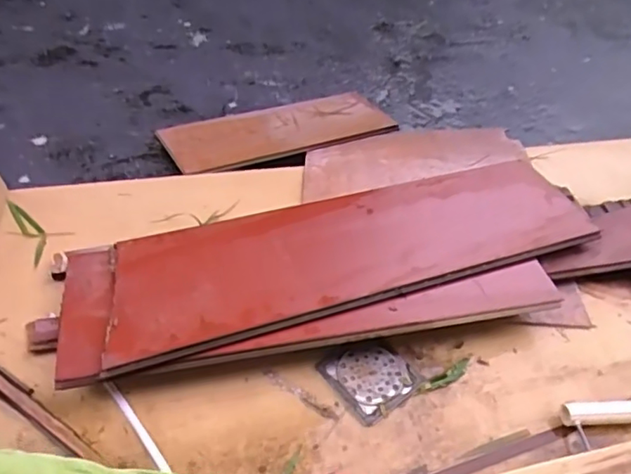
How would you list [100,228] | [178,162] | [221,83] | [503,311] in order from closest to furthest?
[503,311]
[100,228]
[178,162]
[221,83]

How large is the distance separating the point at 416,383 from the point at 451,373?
0.05 m

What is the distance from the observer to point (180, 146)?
108.7 centimetres

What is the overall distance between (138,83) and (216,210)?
604 mm

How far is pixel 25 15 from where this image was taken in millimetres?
1438

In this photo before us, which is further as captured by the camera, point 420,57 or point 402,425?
point 420,57

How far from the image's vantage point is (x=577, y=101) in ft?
4.23

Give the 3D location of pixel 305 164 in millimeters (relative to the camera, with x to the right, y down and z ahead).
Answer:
(-17, -123, 931)

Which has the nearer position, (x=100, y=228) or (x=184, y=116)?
(x=100, y=228)

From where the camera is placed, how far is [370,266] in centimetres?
72.8

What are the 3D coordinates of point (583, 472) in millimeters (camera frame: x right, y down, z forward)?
(262, 229, 536)

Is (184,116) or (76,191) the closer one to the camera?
(76,191)

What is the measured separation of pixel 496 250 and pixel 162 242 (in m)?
0.46

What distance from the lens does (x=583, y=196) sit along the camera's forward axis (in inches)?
36.01

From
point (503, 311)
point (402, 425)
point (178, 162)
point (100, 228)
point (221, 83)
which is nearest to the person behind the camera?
point (402, 425)

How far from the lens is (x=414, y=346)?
28.39 inches

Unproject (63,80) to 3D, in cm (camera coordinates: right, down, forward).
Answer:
(-55.7, -34.6, 121.5)

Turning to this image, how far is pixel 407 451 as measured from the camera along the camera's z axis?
63.0 centimetres

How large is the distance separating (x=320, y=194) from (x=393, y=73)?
0.60 metres

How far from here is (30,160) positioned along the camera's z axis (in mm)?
1023

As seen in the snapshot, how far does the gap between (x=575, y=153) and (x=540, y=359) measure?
17.93 inches

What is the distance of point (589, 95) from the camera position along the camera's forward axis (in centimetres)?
130.4

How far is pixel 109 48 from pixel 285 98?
47.0 centimetres
